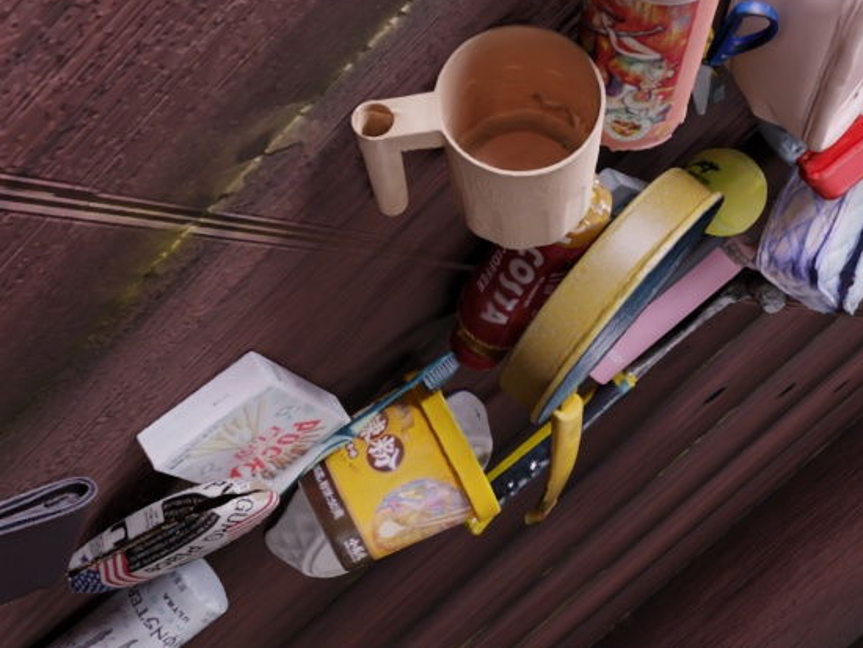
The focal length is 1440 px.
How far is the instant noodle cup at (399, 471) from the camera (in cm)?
101.8
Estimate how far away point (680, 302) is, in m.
1.116
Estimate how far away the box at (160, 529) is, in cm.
89.7
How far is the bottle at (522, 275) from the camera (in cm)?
93.7
